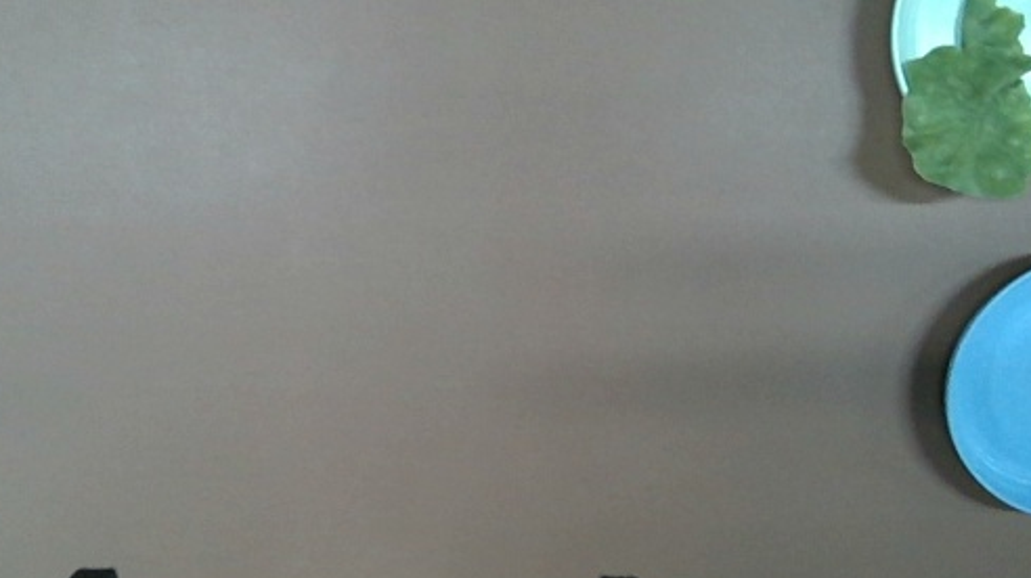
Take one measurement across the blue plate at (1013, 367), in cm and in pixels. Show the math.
Real size ≈ 16.2 cm
Opposite edges: (1010, 285), (1010, 503)
Size in the image = 503 − 285 = 218 px
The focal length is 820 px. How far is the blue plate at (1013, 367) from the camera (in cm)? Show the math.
Depth = focal length × real size ÷ size in the image = 820 × 16.2 ÷ 218 = 60.9 cm
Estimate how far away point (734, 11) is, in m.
0.561
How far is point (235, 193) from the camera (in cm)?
59.6
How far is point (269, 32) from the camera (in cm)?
57.5
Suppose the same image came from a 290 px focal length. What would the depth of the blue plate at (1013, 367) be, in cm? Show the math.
Depth = focal length × real size ÷ size in the image = 290 × 16.2 ÷ 218 = 21.6 cm
